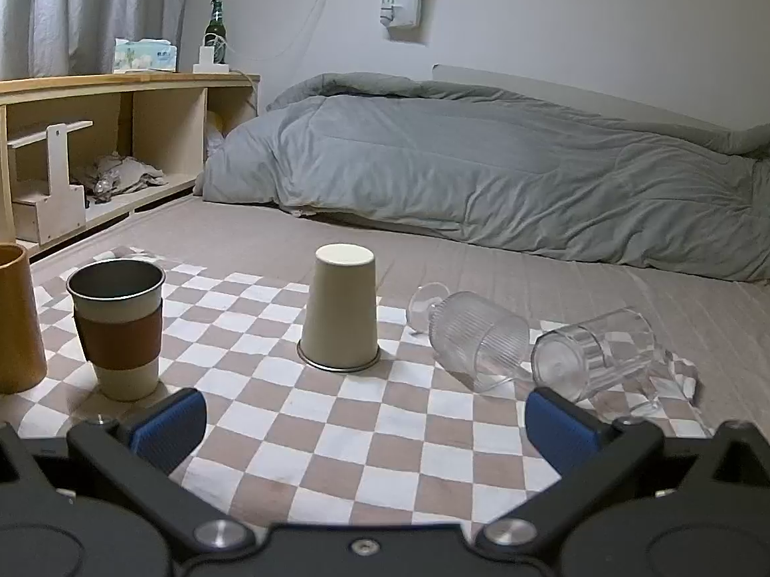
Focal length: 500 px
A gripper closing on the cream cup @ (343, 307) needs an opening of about 66mm.
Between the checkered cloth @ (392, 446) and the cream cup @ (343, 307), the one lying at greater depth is the cream cup.
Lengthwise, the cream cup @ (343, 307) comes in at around 121mm.
